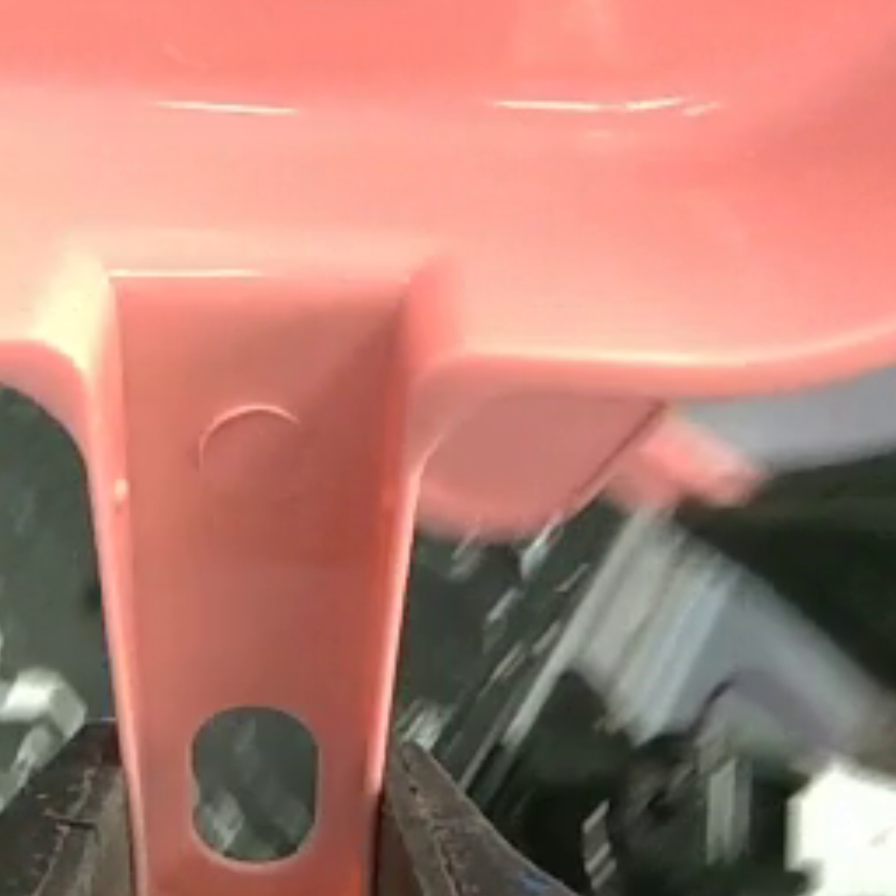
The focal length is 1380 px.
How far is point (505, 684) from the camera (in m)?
0.71
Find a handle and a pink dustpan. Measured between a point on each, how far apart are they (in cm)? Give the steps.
Handle: at (246, 418), depth ≈ 11.6 cm
Pink dustpan: at (334, 117), depth ≈ 12.1 cm
Offset across the image ≈ 2.8 cm
Depth offset = 12.1 - 11.6 = 0.5 cm
Straight-line distance = sqrt(offset across the image^2 + depth offset^2) = sqrt(2.8^2 + 0.5^2) = 2.8 cm
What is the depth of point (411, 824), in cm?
11.3
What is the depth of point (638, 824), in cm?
60.0
